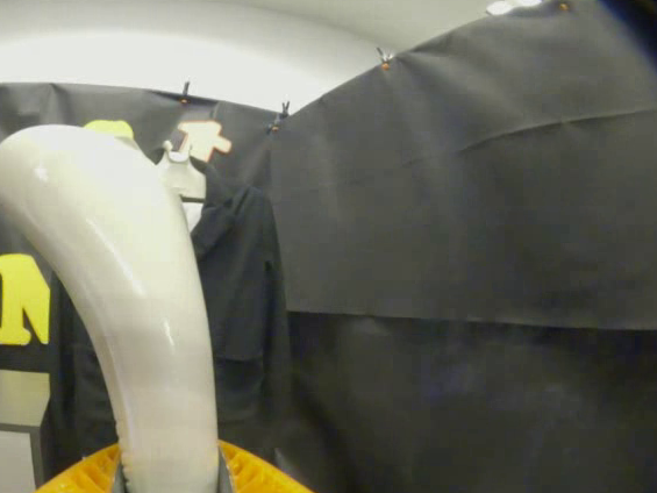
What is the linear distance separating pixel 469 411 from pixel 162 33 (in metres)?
1.474

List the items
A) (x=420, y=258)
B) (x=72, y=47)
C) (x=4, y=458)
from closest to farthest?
(x=4, y=458), (x=420, y=258), (x=72, y=47)

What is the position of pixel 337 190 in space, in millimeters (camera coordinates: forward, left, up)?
(872, -28, 149)

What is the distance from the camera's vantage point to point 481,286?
57.8 centimetres

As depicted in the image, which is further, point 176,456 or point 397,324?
point 397,324

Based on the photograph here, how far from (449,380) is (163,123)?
101.9cm

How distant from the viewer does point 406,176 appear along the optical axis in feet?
2.383

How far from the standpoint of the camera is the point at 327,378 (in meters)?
0.827

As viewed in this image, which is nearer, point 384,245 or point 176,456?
point 176,456

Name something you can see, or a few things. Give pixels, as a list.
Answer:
- garment steamer (125, 314)
- white hanger (183, 177)
- dark garment (245, 301)

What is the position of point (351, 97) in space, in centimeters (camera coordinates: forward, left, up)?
(86.5, -9.2, 41.8)

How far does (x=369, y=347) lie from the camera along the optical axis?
29.41 inches

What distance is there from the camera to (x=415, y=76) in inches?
28.27

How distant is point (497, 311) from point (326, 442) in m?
0.555

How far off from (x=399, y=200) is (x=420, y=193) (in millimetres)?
52

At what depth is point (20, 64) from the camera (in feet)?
2.321

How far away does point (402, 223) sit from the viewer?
72.3 cm

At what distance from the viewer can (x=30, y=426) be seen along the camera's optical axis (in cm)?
33.4
